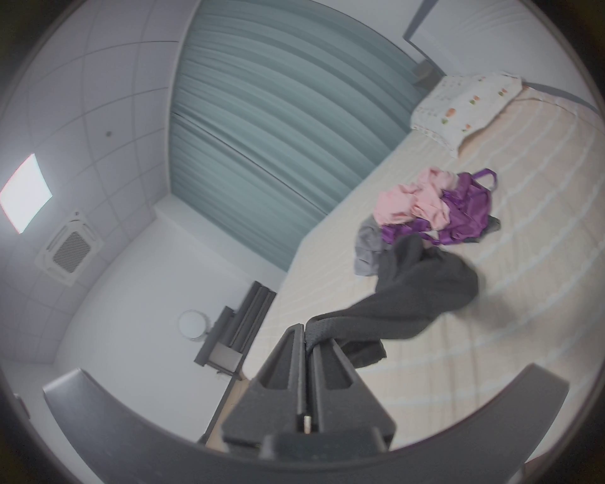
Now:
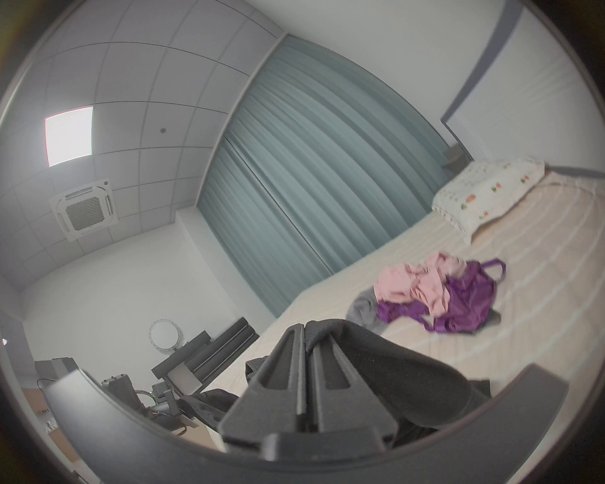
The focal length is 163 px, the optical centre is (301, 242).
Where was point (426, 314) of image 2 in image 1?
[429, 229]
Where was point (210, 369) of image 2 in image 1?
[244, 337]
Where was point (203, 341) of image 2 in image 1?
[228, 315]
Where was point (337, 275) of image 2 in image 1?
[331, 214]
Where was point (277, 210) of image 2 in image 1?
[253, 167]
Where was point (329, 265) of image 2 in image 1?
[321, 206]
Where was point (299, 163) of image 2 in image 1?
[261, 112]
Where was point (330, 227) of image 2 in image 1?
[312, 169]
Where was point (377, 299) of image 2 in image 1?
[379, 224]
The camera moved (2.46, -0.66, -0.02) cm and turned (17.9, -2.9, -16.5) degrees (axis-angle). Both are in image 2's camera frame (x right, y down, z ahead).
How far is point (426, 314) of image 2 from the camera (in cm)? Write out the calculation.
Same point in image 1: (429, 229)
Lens distortion: too large to triangulate
Depth ≈ 33.8 cm
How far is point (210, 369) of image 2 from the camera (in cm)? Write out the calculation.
Same point in image 1: (244, 337)
Lens distortion: too large to triangulate
Depth ≈ 178.1 cm
